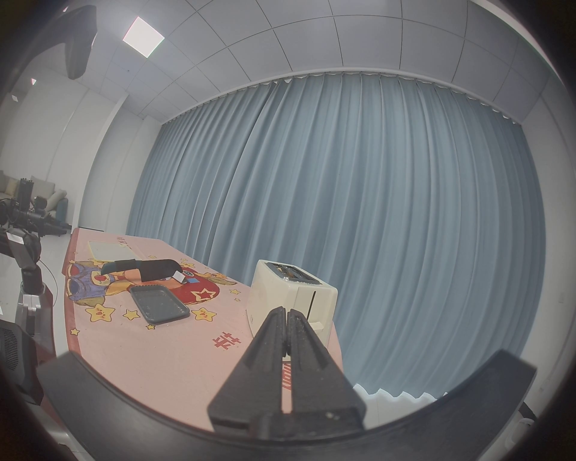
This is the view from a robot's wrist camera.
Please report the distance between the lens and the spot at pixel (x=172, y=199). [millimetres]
1757 mm

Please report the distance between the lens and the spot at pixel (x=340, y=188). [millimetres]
1026 mm

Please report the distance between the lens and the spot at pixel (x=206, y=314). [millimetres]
325 mm

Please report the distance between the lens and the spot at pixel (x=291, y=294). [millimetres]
239 mm

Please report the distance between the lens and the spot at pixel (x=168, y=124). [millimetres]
2467 mm

